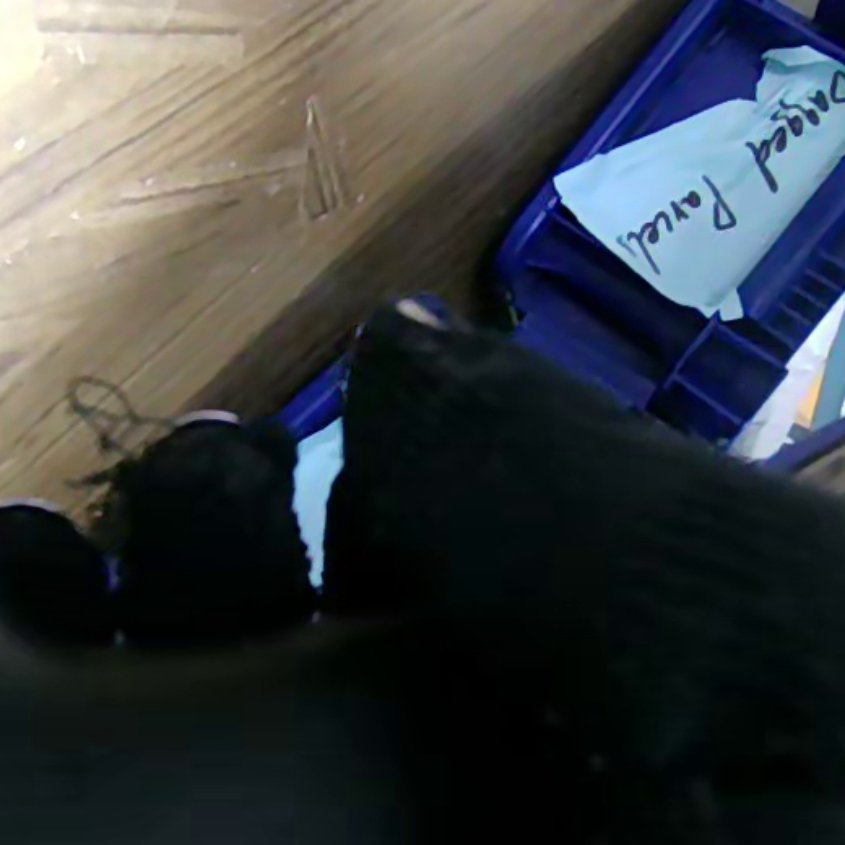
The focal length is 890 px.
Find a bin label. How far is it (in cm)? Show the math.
Position in the image: (736, 182)
Endpoints: (631, 269), (809, 47)
Apparent span = sqrt((809 - 631)^2 + (269 - 47)^2) = 285 px
Actual span ≈ 13.1 cm
Distance from the camera = focal length * actual span / apparent span = 890 * 13.1 / 285 = 40.9 cm
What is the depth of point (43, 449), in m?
0.253
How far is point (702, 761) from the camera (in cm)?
7.0
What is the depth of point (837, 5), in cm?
39.5
